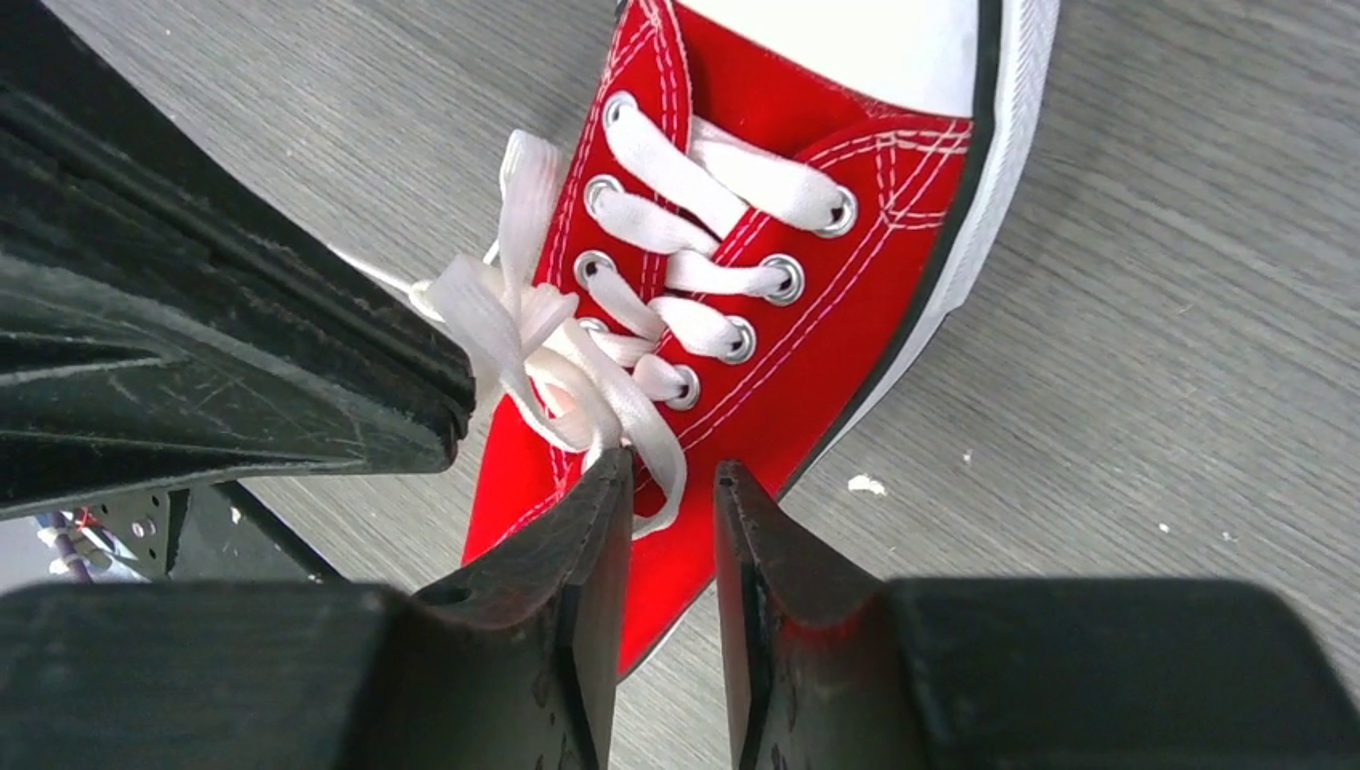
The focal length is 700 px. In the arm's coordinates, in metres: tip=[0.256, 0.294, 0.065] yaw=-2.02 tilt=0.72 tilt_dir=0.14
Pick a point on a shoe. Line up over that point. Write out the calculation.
Shoe: pixel (743, 255)
Going straight down, the gripper lands at: (669, 465)
Error right in the image ≈ 0.013 m
Error up in the image ≈ 0.044 m
Image right, in the arm's axes = (cos(yaw), sin(yaw)) = (cos(-2.02), sin(-2.02)) = (-0.434, -0.901)
Image up, in the arm's axes = (-sin(yaw), cos(yaw)) = (0.901, -0.434)
Move = error right × image right + error up × image up = 0.013 × (-0.434, -0.901) + 0.044 × (0.901, -0.434) = (0.034, -0.031) m
New position = tip + move = (0.256, 0.294) + (0.034, -0.031) = (0.290, 0.263) m
Length of the move = √(0.034² + (-0.031)²) = 0.046 m
Lined up before the move (within 0.02 m)? 0.046 ≥ 0.02, so no
